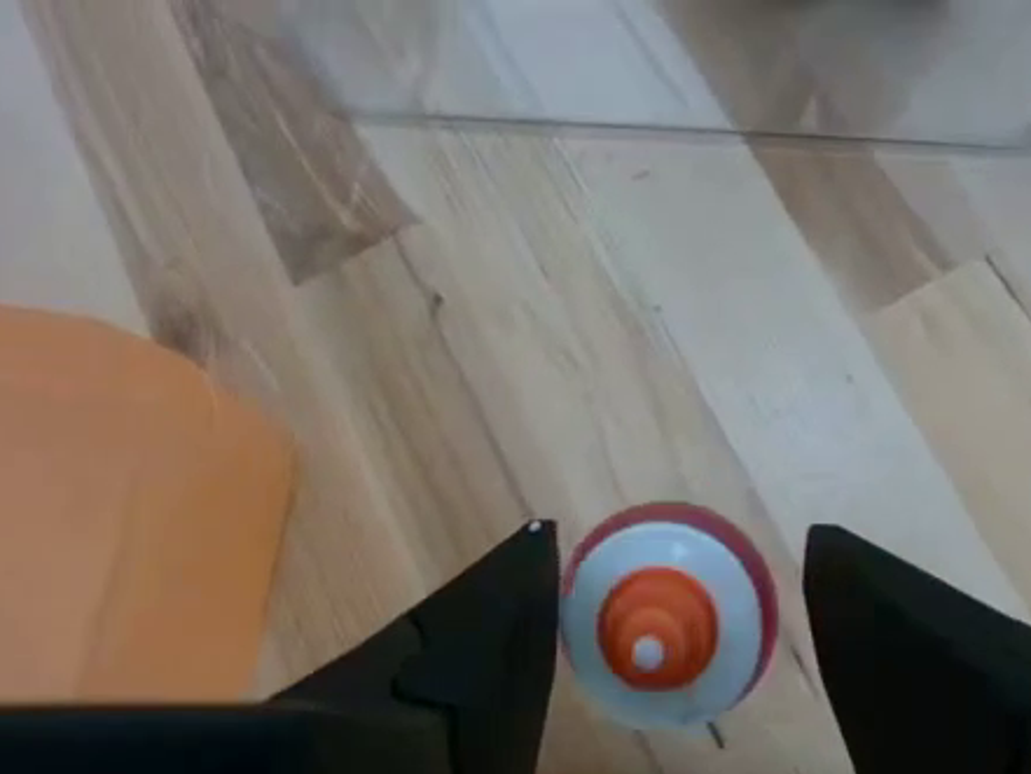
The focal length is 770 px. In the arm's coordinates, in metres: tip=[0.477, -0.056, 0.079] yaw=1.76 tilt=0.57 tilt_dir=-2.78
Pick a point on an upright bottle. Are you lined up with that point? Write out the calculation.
Upright bottle: at (662, 613)
Going straight down, the gripper lands at: (689, 554)
Error right in the image ≈ -0.004 m
Error up in the image ≈ -0.008 m
Image right, in the arm's axes = (cos(yaw), sin(yaw)) = (cos(1.76), sin(1.76)) = (-0.188, 0.982)
Image up, in the arm's axes = (-sin(yaw), cos(yaw)) = (-0.982, -0.188)
Move = error right · image right + error up · image up = -0.004 · (-0.188, 0.982) + (-0.008) · (-0.982, -0.188) = (0.009, -0.002) m
Target = tip + move = (0.477, -0.056) + (0.009, -0.002) = (0.486, -0.058) m
Length of the move = √(0.009² + (-0.002)²) = 0.009 m
Lined up (within 0.02 m)? 0.009 < 0.02, so yes
